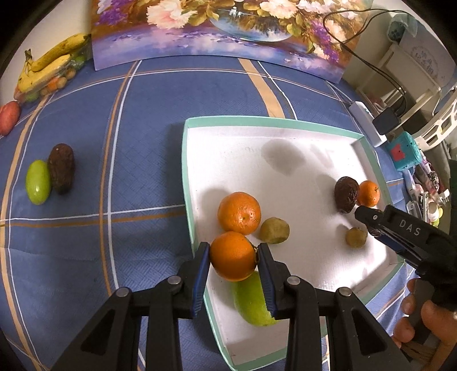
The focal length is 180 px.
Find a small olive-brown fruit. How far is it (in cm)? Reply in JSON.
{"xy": [274, 230], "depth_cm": 14.3}
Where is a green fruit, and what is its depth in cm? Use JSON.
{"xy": [251, 300], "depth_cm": 11.3}
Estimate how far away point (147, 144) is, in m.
0.166
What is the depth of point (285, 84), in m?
0.260
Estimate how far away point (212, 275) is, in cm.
13.9
